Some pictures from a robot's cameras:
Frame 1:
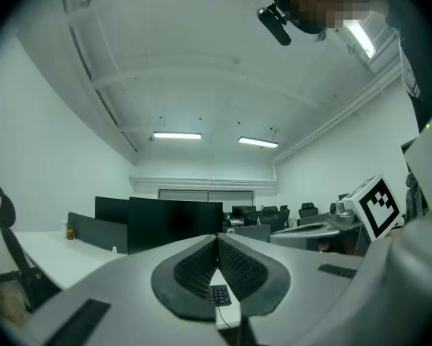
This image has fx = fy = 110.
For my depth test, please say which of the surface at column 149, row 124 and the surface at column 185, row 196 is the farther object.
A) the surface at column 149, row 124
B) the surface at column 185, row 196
B
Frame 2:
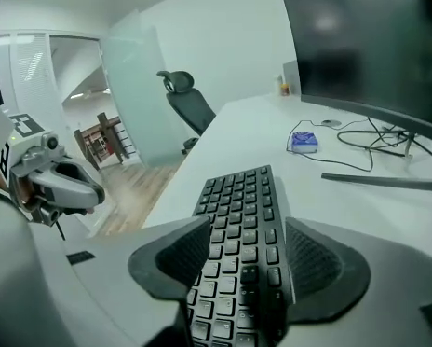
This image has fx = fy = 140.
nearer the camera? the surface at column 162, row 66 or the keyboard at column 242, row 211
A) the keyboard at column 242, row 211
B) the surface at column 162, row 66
A
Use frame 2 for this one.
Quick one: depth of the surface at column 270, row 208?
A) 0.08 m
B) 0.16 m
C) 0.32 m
B
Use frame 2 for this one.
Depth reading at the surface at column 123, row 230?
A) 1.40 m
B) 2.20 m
A
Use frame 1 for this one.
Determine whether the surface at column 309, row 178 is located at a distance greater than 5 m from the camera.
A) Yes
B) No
B
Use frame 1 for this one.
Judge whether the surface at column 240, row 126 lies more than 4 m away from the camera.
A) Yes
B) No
B
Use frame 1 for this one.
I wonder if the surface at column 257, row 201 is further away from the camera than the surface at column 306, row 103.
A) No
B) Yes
B
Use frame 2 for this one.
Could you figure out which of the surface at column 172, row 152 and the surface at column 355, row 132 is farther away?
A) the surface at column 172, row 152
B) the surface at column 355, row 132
A
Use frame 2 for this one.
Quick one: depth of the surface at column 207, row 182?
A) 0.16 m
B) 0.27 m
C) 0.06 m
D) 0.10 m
B
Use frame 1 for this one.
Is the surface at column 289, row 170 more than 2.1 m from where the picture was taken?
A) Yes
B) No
A
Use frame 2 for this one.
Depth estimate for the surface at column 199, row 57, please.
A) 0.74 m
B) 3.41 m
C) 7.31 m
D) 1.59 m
D
